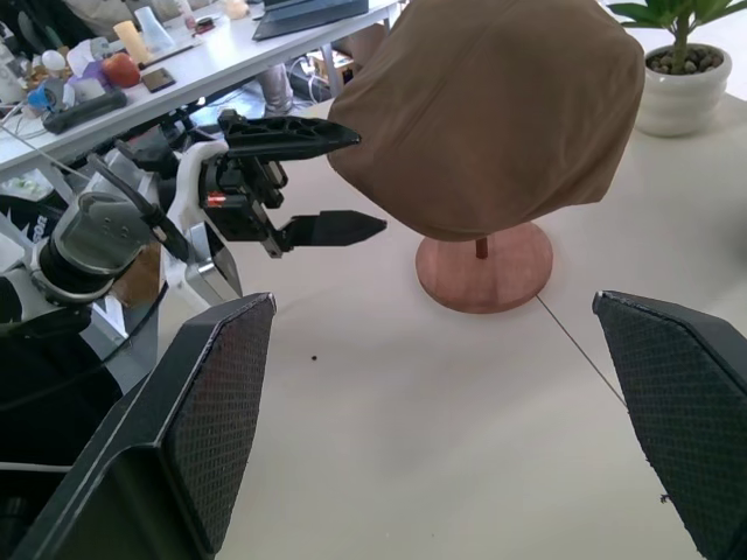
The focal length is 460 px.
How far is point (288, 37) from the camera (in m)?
1.278
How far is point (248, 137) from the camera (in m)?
0.296
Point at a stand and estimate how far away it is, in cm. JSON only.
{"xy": [484, 266], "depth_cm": 47.6}
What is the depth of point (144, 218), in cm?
27.7
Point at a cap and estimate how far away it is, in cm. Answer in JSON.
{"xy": [501, 105], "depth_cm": 29.3}
